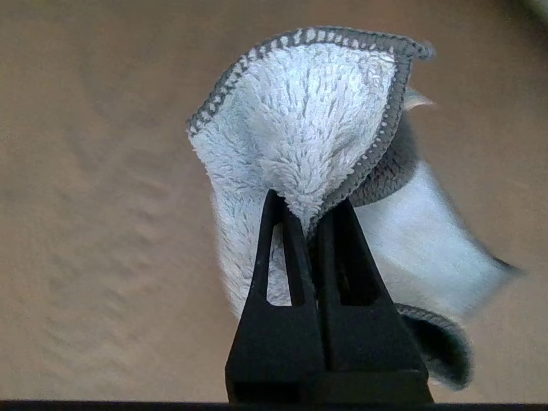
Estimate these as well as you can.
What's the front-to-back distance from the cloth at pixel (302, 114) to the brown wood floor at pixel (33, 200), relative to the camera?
10.8 cm farther.
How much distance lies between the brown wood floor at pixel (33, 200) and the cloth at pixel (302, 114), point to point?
Best guess: 17.9 cm.
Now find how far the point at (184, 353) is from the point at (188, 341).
Straight line: 0.7 cm.
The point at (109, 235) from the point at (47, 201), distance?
Around 4.0 cm.
